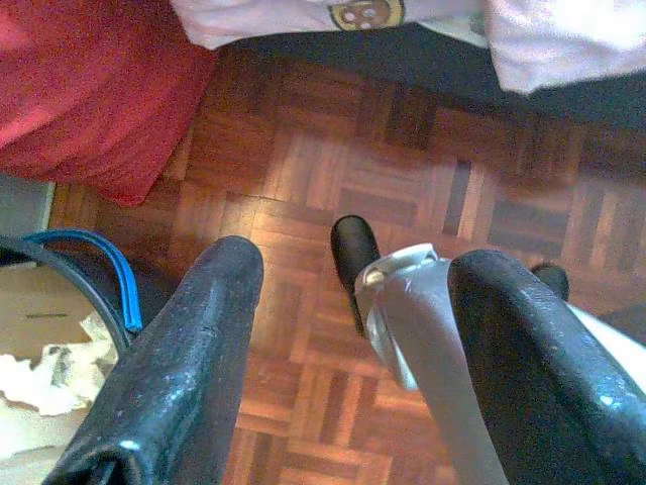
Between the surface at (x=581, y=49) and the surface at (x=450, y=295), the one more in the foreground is the surface at (x=450, y=295).
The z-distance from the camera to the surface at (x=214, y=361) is 0.06 meters.
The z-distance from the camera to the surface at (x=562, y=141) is 0.66 meters.
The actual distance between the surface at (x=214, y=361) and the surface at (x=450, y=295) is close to 0.06 meters.
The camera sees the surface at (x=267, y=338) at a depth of 0.67 meters.
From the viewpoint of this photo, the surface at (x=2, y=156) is 0.41 meters away.
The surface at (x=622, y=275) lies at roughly 0.66 meters from the camera.
